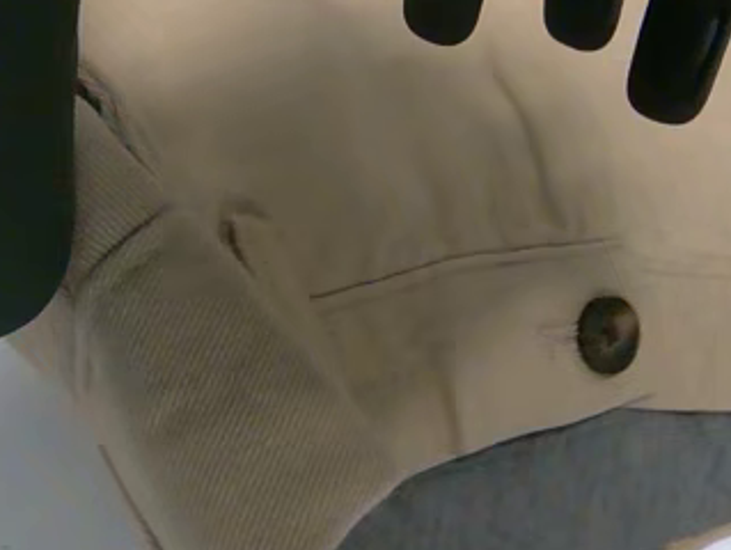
what is distance of the round dark-brown button at (612, 333) to the camera
A: 22.4 cm B: 12.0 cm
A: 22.4 cm

Say the depth of the spot at pixel (523, 523).
A: 31.3 cm B: 19.7 cm
B: 19.7 cm

I'd like to know the distance between the spot at pixel (21, 438) and the round dark-brown button at (612, 333).
A: 29.4 cm B: 135.6 cm C: 13.7 cm D: 63.1 cm
C: 13.7 cm

